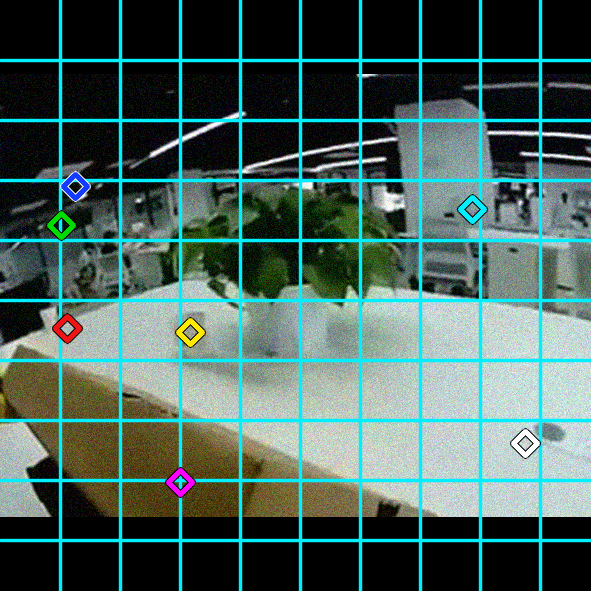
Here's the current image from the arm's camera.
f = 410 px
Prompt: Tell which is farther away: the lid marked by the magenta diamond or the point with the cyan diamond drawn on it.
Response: The point with the cyan diamond drawn on it is further away.

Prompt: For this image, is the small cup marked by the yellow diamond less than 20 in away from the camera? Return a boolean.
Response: false

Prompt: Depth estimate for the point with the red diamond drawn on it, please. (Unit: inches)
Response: About 50.9 in.

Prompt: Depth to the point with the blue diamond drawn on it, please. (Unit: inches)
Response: 227.5 in or so.

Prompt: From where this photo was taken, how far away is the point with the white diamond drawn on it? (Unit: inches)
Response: Roughly 15.3 in from the viewpoint.

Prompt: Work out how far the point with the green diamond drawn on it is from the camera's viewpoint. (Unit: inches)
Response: That's 223.8 in.

